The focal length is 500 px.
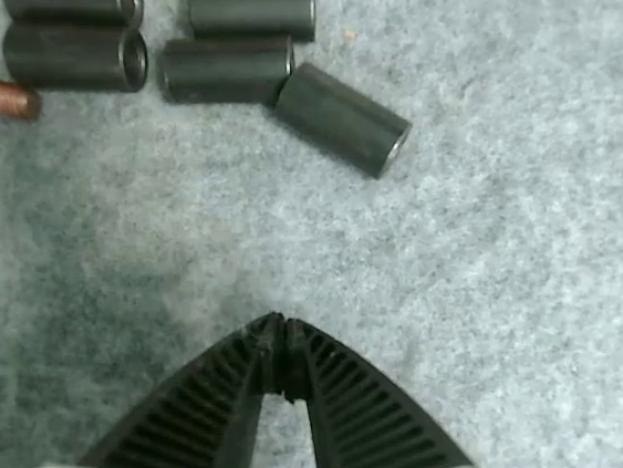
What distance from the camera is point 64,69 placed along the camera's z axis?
134 millimetres

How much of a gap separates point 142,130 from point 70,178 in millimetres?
24

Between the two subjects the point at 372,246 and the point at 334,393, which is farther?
the point at 372,246

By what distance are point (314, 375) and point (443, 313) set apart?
46 mm

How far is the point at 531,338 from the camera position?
13.0 cm

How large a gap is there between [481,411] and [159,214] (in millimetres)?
100

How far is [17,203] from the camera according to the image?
14.0 cm

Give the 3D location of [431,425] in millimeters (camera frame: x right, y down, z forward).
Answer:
(21, 34, 88)

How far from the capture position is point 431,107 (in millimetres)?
140

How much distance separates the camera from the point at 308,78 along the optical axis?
0.130 meters

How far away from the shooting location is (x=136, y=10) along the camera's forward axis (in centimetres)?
14.5

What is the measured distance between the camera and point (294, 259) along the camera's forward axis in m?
0.135

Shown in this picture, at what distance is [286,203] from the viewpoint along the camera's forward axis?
0.451 ft

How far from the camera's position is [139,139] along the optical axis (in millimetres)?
142

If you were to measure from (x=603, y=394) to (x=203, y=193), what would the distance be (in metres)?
0.118

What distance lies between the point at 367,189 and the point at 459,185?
0.083 ft

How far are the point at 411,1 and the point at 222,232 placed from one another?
8.7 centimetres

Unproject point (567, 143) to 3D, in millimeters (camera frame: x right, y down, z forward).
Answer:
(71, -25, 137)

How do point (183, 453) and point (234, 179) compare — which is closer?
point (183, 453)

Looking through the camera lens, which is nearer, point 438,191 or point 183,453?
point 183,453

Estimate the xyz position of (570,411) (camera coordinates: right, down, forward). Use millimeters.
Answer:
(66, 45, 127)
